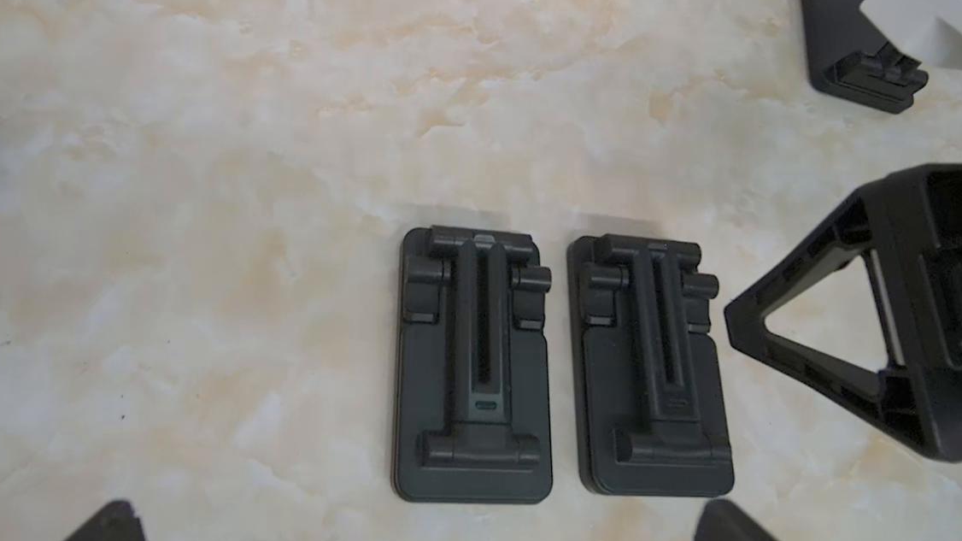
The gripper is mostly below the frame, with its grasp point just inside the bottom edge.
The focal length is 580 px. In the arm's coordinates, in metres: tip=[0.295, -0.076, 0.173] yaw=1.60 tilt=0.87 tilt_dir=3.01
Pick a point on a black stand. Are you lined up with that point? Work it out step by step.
Black stand: at (655, 445)
Going straight down, the gripper lands at: (350, 487)
Gap right in the image: about 0.130 m
Gap up in the image: about 0.015 m
Image right, in the arm's axes = (cos(yaw), sin(yaw)) = (cos(1.60), sin(1.60)) = (-0.029, 1.000)
Image up, in the arm's axes = (-sin(yaw), cos(yaw)) = (-1.000, -0.029)
Move = gap right * image right + gap up * image up = 0.130 * (-0.029, 1.000) + 0.015 * (-1.000, -0.029) = (-0.019, 0.130) m
Target = tip + move = (0.295, -0.076) + (-0.019, 0.130) = (0.276, 0.054) m
Distance to move = sqrt((-0.019)^2 + 0.130^2) = 0.131 m
Lined up (within 0.02 m)? 0.131 >= 0.02, so no
